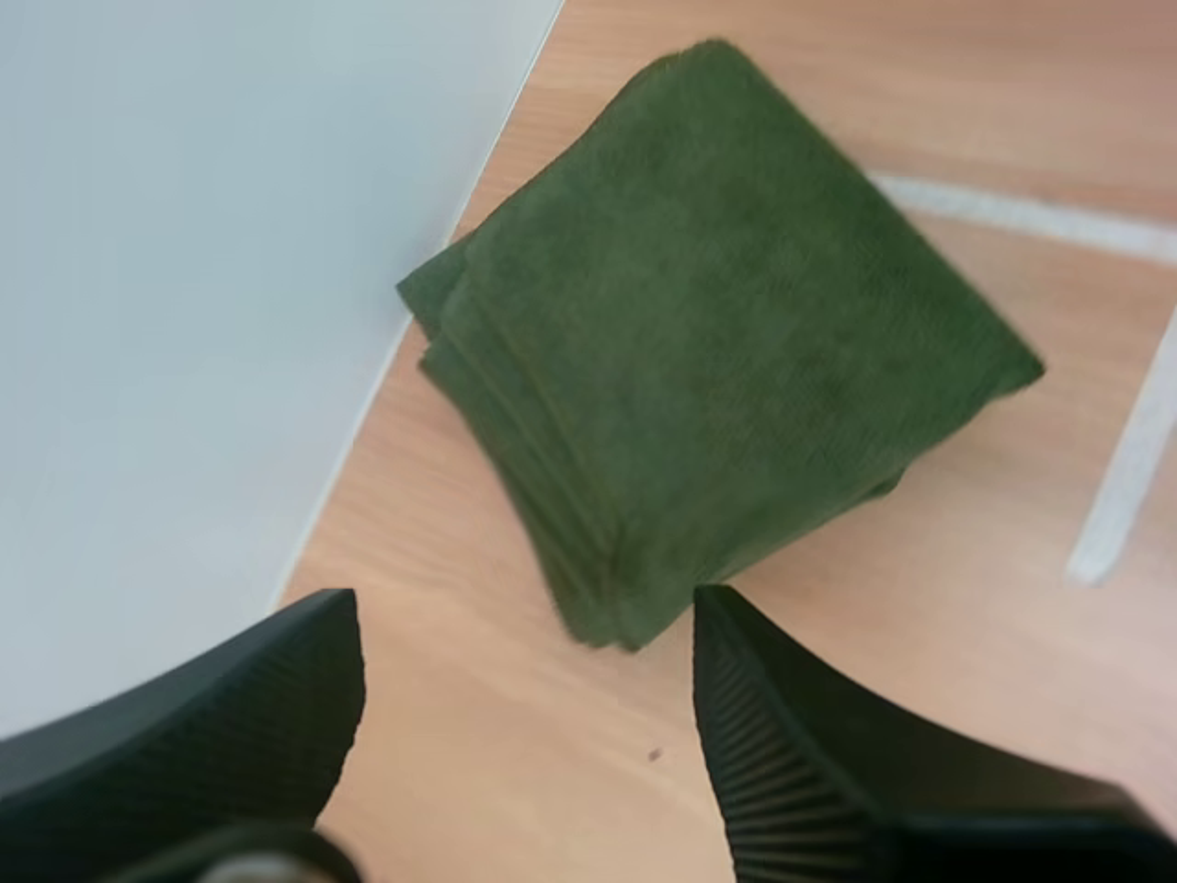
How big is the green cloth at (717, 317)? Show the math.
Real size ≈ 18.4 cm
Endpoints: (502, 481), (878, 195)
Apparent size = √((878 - 502)² + (481 - 195)²) = 472 px
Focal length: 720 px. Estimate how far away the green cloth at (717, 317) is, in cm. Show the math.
Distance = focal length · real size / apparent size = 720 · 18.4 / 472 = 28.1 cm
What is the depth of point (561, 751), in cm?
27.8
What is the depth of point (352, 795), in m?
0.306
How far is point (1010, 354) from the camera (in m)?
0.224
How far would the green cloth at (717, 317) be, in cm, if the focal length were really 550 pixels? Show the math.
Distance = focal length · real size / apparent size = 550 · 18.4 / 472 = 21.4 cm
